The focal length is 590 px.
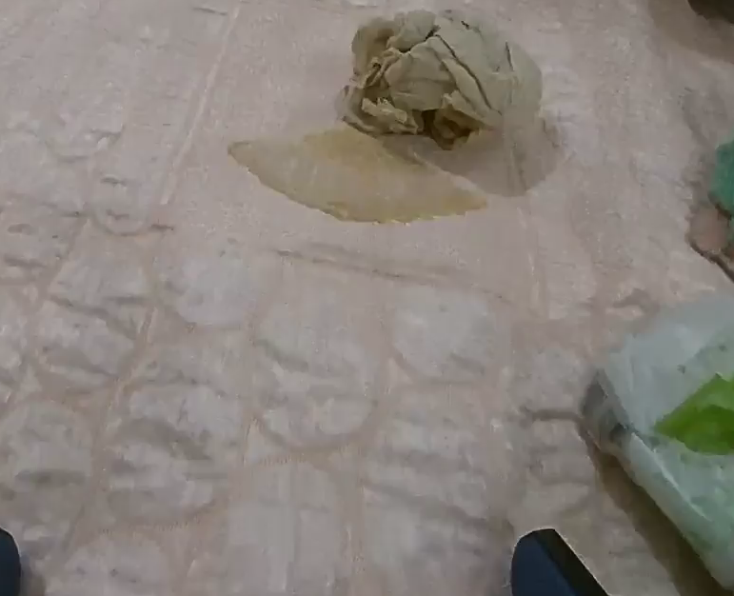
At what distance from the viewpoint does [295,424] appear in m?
0.106

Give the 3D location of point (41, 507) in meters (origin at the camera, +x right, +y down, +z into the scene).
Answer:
(-0.056, 0.036, 0.086)

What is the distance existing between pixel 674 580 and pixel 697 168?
142 mm

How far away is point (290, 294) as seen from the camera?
0.405 feet

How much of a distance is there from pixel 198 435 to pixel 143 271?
0.041 metres

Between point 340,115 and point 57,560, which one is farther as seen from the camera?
point 340,115

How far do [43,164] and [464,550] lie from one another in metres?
0.136

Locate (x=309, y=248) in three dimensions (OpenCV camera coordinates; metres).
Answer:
(-0.013, -0.011, 0.132)

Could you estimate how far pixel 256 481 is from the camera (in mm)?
98

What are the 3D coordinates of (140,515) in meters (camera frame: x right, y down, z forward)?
(-0.038, 0.037, 0.089)

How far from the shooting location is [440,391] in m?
0.115

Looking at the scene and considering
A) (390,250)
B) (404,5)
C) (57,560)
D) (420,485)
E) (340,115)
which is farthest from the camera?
(404,5)

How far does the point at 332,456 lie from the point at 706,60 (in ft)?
0.844

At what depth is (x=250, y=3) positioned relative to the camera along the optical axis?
7.68 inches

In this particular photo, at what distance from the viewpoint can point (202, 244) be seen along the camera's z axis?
128 millimetres

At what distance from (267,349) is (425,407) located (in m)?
0.033

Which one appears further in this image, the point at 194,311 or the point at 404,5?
the point at 404,5

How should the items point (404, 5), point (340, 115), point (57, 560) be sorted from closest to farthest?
point (57, 560) < point (340, 115) < point (404, 5)

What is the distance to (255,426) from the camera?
4.10 inches

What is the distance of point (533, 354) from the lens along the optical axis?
0.410ft

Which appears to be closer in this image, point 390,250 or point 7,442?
point 7,442

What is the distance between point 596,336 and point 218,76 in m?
0.128

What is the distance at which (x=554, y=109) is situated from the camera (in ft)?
0.613
